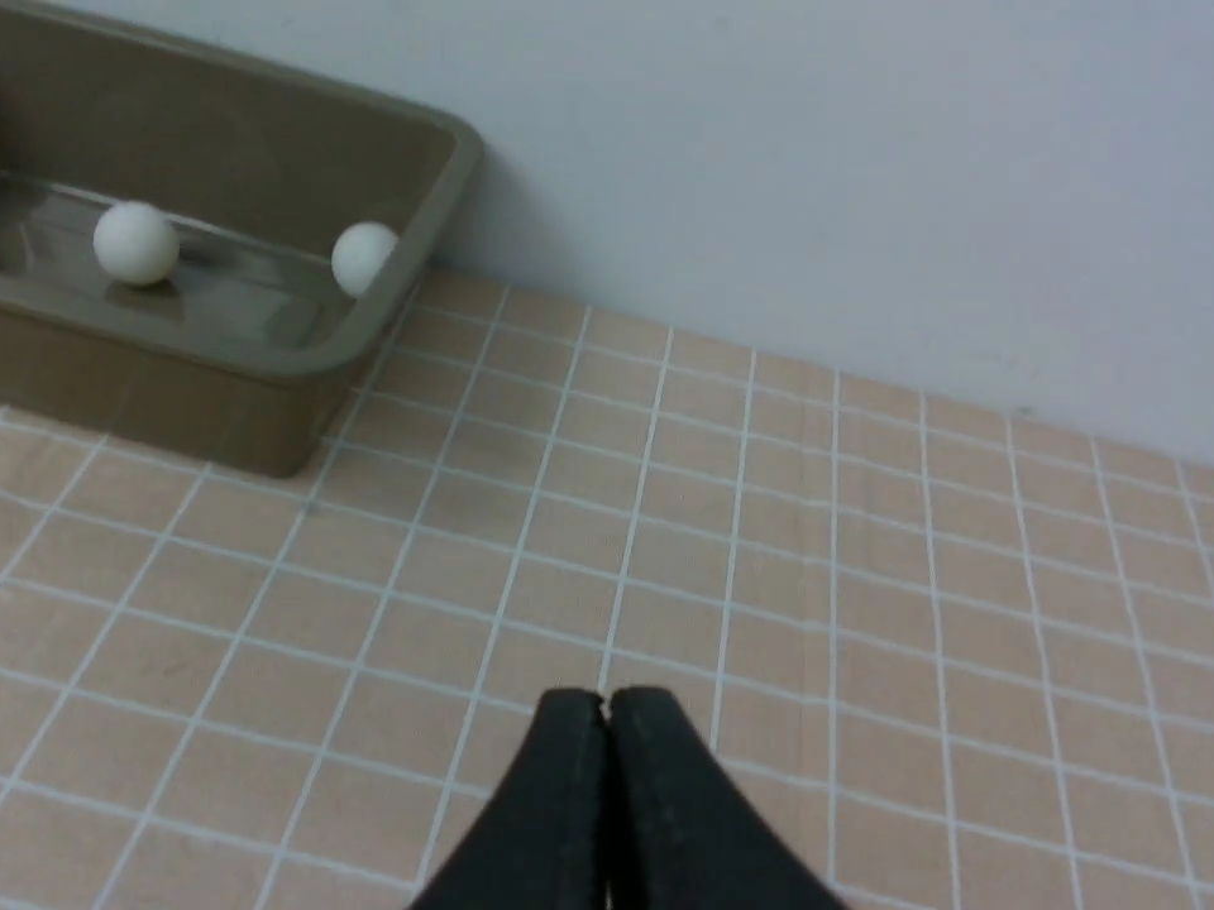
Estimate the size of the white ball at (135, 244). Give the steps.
Real size: about 3.9 cm
Edges: (108, 272), (162, 217)
Apparent size = sqrt((162 - 108)^2 + (272 - 217)^2) = 77 px
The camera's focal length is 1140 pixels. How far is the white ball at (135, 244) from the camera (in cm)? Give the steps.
Depth = focal length * real size / apparent size = 1140 * 3.9 / 77 = 57.7 cm
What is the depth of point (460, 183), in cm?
55.2
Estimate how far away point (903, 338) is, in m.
0.64
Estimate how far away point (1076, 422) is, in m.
0.65
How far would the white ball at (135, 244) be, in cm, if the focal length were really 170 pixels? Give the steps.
Depth = focal length * real size / apparent size = 170 * 3.9 / 77 = 8.6 cm
